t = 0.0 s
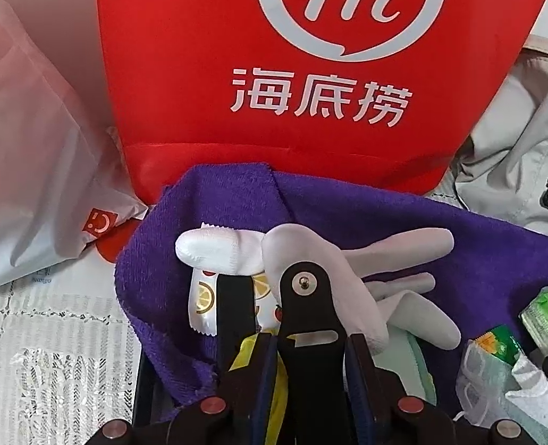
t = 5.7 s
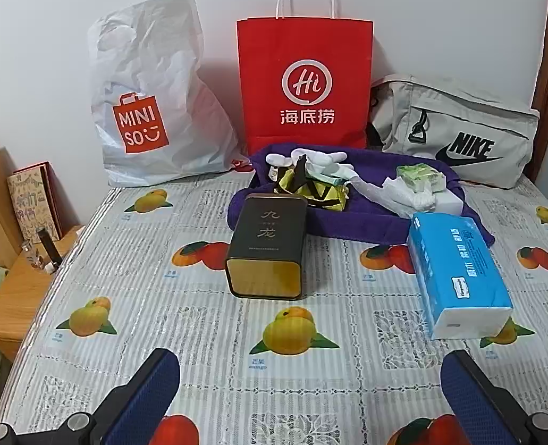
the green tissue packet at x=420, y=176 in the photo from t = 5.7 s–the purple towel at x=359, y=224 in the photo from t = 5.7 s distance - 12.9 centimetres.
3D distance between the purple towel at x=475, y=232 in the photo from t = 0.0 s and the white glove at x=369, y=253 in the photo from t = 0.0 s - 11.7 centimetres.
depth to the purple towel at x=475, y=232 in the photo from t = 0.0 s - 20.9 centimetres.
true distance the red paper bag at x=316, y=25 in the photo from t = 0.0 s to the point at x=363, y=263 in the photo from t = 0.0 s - 11.6 centimetres.
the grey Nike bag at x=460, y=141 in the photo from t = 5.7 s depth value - 51.5 centimetres.
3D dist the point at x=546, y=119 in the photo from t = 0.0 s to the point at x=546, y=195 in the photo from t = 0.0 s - 6.2 centimetres.
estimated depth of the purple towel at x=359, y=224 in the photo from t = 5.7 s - 41.8 centimetres.
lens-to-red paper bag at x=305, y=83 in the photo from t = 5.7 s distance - 52.8 centimetres.
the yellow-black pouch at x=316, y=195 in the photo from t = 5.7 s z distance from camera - 48.2 centimetres.
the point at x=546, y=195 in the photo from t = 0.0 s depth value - 19.0 centimetres.
